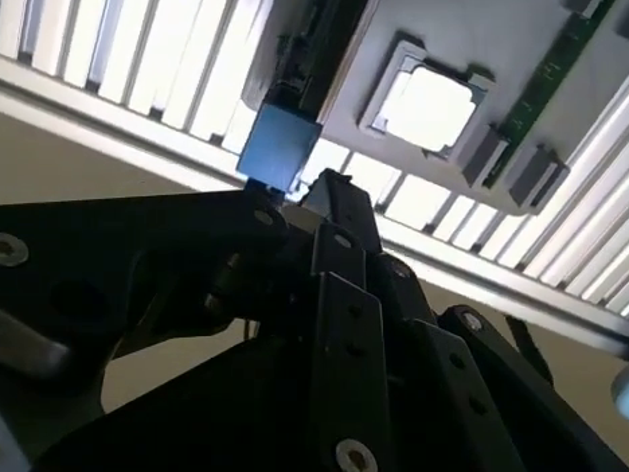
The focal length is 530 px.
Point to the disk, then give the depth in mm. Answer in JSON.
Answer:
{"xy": [277, 148], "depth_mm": 169}

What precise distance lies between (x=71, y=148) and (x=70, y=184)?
0.090 ft

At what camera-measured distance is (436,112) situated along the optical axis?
30.5cm

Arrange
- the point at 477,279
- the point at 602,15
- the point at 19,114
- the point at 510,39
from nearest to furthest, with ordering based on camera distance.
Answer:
the point at 602,15, the point at 510,39, the point at 19,114, the point at 477,279

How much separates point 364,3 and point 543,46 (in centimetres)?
18.8

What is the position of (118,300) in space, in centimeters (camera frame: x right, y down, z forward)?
(-2.8, 0.9, 7.6)

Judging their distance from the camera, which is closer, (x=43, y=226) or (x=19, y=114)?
(x=43, y=226)

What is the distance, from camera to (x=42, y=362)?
0.219 feet

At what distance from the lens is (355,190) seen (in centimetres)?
16.2

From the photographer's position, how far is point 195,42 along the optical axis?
0.304m

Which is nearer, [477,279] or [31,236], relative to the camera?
[31,236]

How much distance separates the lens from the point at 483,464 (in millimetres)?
73

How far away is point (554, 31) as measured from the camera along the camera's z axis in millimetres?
291

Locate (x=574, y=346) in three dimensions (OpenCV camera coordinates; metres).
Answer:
(0.220, 0.093, 0.449)

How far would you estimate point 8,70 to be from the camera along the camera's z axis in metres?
0.315

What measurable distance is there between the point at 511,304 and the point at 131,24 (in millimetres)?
327

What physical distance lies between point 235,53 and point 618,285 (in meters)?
0.327

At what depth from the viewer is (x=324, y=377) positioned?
7.7 centimetres
